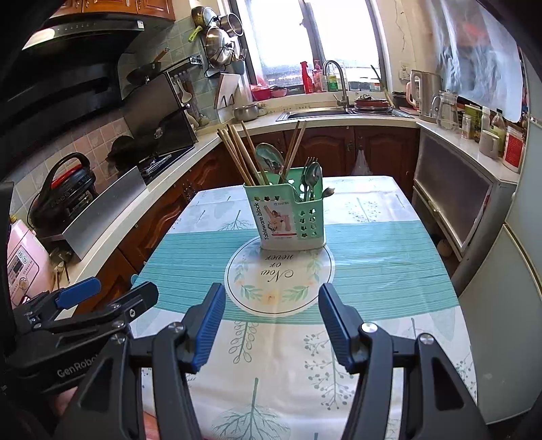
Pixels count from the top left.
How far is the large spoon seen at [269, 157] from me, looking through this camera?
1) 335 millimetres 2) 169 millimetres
1)
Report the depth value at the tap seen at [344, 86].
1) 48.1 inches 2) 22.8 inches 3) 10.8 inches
1)
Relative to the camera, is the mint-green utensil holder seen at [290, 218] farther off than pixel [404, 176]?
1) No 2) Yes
1)
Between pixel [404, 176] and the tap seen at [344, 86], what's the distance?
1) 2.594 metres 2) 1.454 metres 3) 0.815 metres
3)
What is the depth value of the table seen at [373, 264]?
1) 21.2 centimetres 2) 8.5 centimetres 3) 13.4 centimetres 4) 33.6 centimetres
4)
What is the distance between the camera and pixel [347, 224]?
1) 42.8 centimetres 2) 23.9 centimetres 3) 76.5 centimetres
1)
